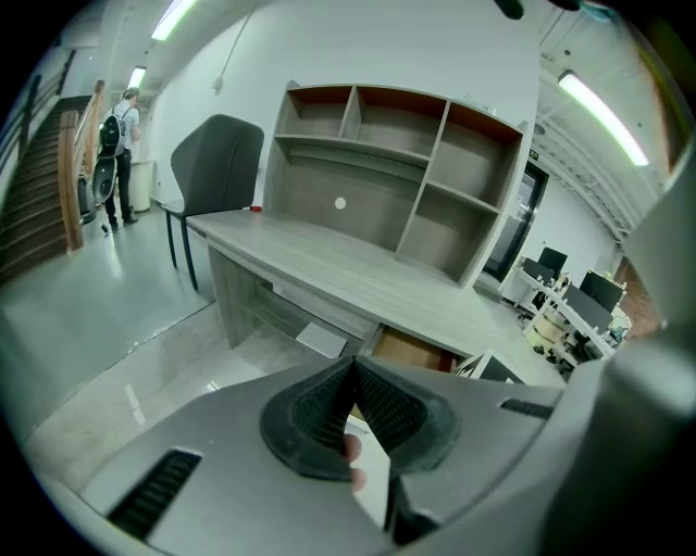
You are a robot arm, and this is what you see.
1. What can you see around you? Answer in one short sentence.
I see a desk with shelves, a dark chair, a staircase, a person with a backpack, and some monitors.
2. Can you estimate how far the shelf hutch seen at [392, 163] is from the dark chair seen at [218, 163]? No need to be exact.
26 inches
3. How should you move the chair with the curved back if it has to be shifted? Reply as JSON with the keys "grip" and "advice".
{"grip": "edge of the backrest", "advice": "hold firmly and slide it slowly, keeping all its legs on the floor"}
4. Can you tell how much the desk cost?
No, a photo can't show its price.
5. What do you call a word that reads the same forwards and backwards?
A palindrome
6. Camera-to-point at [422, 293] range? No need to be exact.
15 inches
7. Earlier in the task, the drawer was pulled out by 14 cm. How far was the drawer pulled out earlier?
14 cm
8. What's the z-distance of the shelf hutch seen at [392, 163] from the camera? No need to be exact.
20 inches
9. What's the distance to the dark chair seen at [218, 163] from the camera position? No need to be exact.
18 inches
